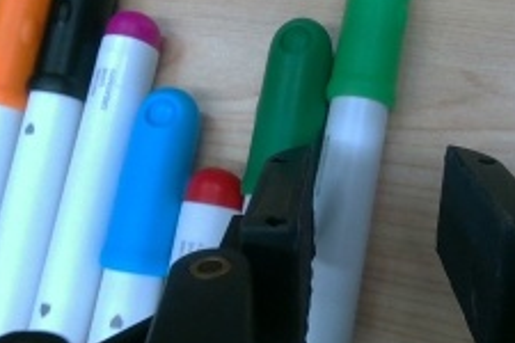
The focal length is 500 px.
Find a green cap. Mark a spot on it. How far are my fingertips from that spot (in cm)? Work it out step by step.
Where the fingertips would meet: at (368, 195), depth ~ 11.2 cm
Green cap: at (378, 1), depth ~ 12.1 cm
Forward = object depth - fingertip depth = 12.1 - 11.2 = 0.9 cm
Right of the fingertips ~ 0.3 cm
Down from the fingertips ~ -4.7 cm
Distance = sqrt(forward**2 + right**2 + down**2) = sqrt(0.9**2 + 0.3**2 + (-4.7)**2) = 4.8 cm
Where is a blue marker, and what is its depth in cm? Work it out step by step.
Position in the image: (159, 161)
Edge pixels: (113, 212), (176, 227)
Apparent size = sqrt((176 - 113)**2 + (227 - 212)**2) = 65 px
Physical size ~ 1.6 cm
Distance from the camera = focal length * physical size / apparent size = 500 * 1.6 / 65 = 12.3 cm
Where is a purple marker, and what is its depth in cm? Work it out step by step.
Position in the image: (124, 69)
Edge pixels: (70, 172), (116, 184)
Apparent size = sqrt((116 - 70)**2 + (184 - 172)**2) = 48 px
Physical size ~ 1.2 cm
Distance from the camera = focal length * physical size / apparent size = 500 * 1.2 / 48 = 12.5 cm
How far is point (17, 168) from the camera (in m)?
0.128
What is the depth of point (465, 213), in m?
0.086
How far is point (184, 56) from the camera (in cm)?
14.4
